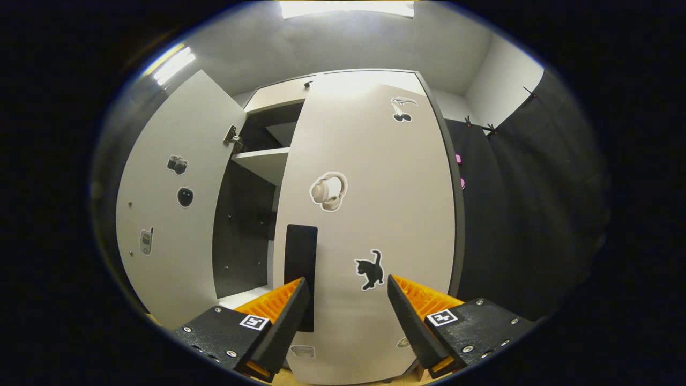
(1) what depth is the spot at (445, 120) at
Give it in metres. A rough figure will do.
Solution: Roughly 0.83 m from the viewpoint.
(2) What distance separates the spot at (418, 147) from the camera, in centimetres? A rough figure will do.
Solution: Its depth is about 26 cm.
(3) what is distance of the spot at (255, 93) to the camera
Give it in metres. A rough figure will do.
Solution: 0.42 m.
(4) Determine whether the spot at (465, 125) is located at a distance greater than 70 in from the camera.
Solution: nope
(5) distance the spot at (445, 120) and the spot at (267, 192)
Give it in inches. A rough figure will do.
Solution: The distance is about 43 in.
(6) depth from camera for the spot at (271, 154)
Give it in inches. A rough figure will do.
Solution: Close to 14 in.
